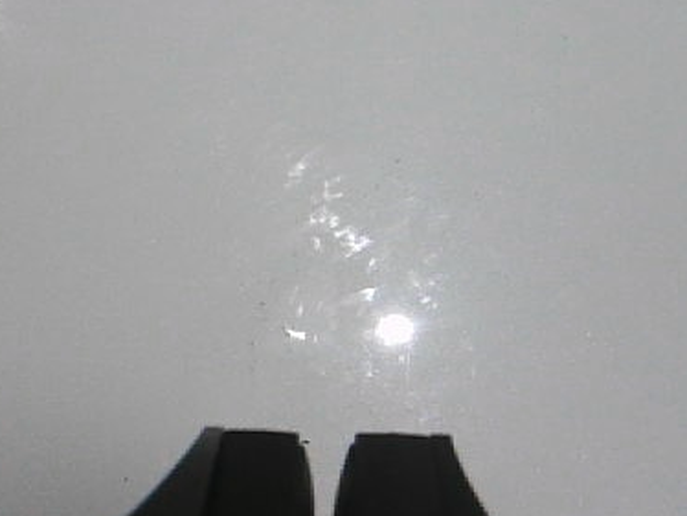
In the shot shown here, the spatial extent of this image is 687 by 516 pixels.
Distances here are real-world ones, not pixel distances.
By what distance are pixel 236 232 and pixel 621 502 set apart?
207mm

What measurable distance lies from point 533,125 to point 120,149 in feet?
0.686

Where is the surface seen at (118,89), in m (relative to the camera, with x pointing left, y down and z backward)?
(0.123, -0.092, -0.494)

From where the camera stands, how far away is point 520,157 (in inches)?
16.93

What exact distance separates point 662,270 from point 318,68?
0.678ft

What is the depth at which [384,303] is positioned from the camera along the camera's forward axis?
0.392m

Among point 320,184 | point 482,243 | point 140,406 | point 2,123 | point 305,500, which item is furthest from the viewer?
point 2,123

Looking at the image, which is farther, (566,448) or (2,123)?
(2,123)

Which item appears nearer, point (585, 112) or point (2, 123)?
point (585, 112)

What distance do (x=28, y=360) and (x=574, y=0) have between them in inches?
13.03

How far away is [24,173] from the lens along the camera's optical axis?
466 mm

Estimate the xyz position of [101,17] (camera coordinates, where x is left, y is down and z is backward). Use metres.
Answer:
(0.141, -0.140, -0.532)

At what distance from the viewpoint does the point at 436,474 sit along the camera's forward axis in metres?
0.106

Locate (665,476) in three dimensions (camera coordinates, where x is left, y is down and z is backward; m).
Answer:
(-0.119, 0.081, -0.333)

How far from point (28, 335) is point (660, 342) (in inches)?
10.76

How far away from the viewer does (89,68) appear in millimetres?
506

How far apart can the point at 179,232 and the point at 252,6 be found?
0.161 metres

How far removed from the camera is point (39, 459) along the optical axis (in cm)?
36.9

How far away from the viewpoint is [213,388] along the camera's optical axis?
37.8 centimetres

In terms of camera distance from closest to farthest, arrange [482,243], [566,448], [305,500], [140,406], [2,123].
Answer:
[305,500] < [566,448] < [140,406] < [482,243] < [2,123]

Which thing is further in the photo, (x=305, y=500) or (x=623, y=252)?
(x=623, y=252)

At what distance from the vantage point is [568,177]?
41.9 centimetres

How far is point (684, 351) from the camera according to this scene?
1.186 ft
